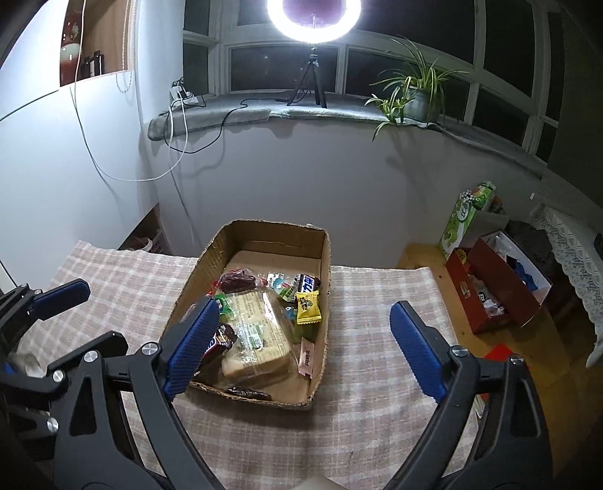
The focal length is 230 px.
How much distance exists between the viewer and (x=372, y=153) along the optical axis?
2.024ft

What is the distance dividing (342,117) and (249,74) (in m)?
0.932

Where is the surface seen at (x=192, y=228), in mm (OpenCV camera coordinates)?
(-423, -38, 824)

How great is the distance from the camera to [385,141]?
59.0cm

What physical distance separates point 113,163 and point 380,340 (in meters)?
0.775

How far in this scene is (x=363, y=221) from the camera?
0.758 metres

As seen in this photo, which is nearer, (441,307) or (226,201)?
(441,307)

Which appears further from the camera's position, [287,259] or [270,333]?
[287,259]

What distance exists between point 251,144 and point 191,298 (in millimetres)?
502

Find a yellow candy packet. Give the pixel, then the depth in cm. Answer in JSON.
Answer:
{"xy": [308, 307], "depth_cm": 26.0}

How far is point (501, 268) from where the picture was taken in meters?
0.476

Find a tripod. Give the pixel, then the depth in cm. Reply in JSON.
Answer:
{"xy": [314, 70], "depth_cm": 54.1}

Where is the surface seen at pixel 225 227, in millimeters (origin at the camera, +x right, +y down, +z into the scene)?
(-122, -16, 352)

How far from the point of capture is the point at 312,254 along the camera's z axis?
0.381 metres

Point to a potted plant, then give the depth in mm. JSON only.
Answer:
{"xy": [415, 98], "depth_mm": 470}

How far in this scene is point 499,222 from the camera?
1.933ft

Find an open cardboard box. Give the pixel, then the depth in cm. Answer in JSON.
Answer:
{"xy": [264, 234], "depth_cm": 37.5}

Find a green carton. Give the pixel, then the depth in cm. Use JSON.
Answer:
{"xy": [464, 219], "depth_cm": 64.2}

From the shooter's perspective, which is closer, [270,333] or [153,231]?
[270,333]

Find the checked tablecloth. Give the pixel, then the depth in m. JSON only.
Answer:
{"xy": [377, 339], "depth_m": 0.275}

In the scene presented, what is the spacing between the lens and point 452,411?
42 millimetres

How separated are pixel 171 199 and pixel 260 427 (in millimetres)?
795

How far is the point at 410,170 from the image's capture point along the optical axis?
0.636 metres
